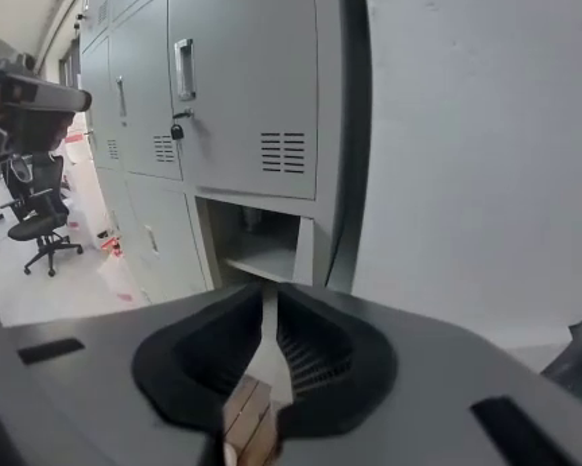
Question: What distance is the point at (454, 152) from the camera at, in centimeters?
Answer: About 16.3 centimeters.

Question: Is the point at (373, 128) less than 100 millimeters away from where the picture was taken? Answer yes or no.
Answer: No.

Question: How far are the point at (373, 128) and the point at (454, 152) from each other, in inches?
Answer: About 3.4 inches.

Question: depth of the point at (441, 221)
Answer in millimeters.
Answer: About 204 millimeters.

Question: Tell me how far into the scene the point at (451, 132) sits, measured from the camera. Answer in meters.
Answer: About 0.154 meters.

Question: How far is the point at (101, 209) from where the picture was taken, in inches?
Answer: About 56.5 inches.

